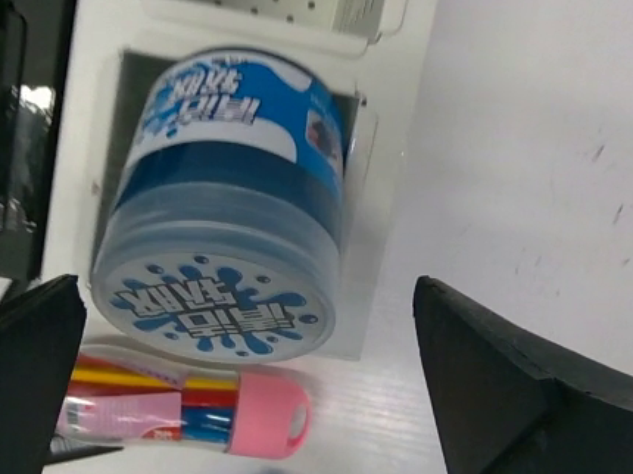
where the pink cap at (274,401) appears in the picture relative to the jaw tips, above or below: Below.
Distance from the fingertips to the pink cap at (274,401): 16.4 cm.
